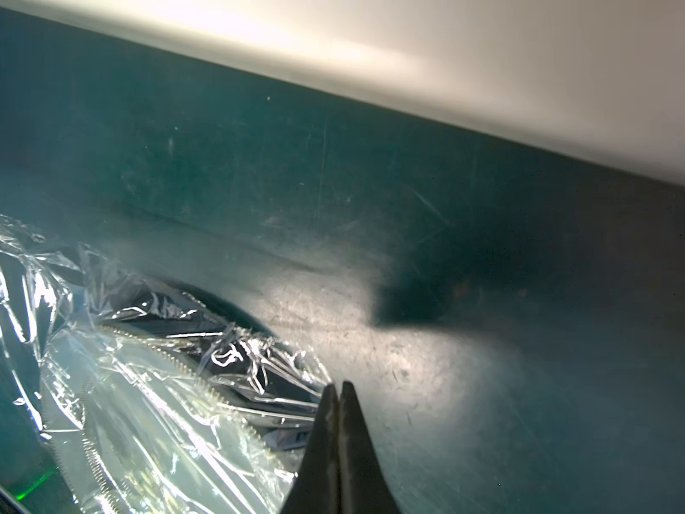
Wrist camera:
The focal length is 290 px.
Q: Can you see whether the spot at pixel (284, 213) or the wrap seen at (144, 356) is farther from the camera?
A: the wrap seen at (144, 356)
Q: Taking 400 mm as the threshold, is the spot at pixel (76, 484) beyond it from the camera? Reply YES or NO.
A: NO
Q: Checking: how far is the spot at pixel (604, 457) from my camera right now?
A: about 99 mm
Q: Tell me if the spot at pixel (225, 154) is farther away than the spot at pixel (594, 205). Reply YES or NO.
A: YES
